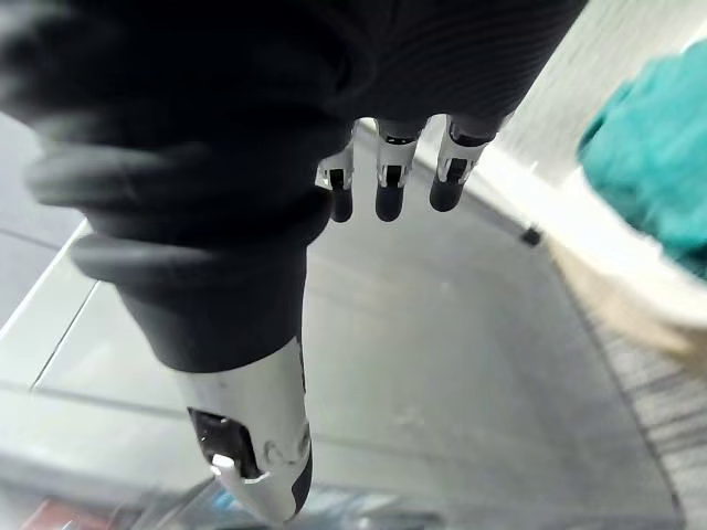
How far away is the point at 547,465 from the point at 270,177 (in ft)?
1.878

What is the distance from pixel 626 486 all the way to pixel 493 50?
735 mm

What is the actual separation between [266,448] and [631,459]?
0.715m

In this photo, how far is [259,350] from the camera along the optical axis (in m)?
0.067

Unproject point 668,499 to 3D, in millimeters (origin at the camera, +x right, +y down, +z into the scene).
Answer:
(481, 329, 479)

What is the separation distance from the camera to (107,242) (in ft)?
0.179

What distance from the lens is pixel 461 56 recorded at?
0.063m

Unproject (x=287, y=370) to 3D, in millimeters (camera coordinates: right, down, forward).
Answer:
(-13, 21, 75)

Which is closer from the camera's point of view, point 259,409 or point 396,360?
point 259,409

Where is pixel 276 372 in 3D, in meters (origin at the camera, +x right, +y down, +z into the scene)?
(-0.015, 0.021, 0.073)

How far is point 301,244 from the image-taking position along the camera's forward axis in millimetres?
62

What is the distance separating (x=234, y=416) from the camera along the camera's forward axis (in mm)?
72

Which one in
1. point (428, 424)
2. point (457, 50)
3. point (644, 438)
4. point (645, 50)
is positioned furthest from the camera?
point (644, 438)

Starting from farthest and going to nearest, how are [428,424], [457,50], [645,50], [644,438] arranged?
[644,438] > [428,424] > [645,50] > [457,50]

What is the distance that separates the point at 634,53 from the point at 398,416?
1.319 ft

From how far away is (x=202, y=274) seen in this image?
5.4 centimetres

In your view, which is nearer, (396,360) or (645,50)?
(645,50)

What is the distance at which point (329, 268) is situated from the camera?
46.4cm

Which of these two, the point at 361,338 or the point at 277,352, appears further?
the point at 361,338

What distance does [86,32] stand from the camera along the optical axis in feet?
0.118

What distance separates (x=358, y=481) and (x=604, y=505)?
42.7 cm

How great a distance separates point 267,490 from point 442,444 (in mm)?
356

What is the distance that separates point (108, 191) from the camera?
0.048 m
